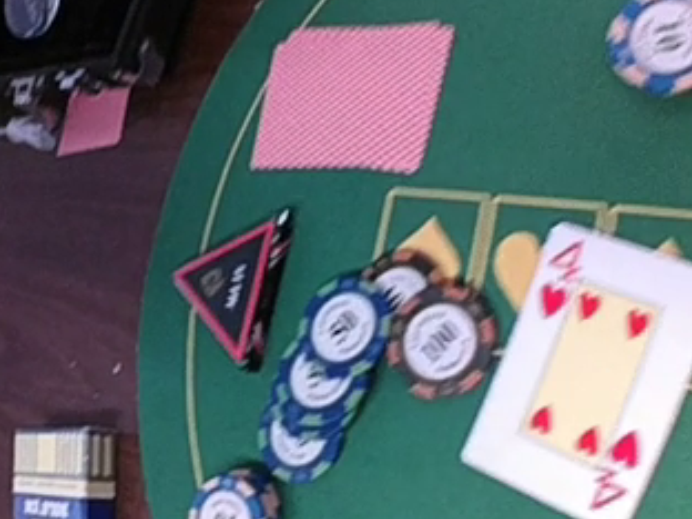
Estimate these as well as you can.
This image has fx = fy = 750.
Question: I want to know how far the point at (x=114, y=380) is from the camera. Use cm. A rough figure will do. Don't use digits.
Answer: Thirty-seven centimetres

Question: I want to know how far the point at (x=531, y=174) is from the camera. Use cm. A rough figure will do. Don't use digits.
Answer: Twenty-seven centimetres

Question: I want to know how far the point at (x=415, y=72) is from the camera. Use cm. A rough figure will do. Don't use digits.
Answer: Thirty centimetres

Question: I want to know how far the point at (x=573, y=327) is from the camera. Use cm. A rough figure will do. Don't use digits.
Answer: Twenty-four centimetres

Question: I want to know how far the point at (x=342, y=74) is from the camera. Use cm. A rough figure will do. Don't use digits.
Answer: Thirty-two centimetres

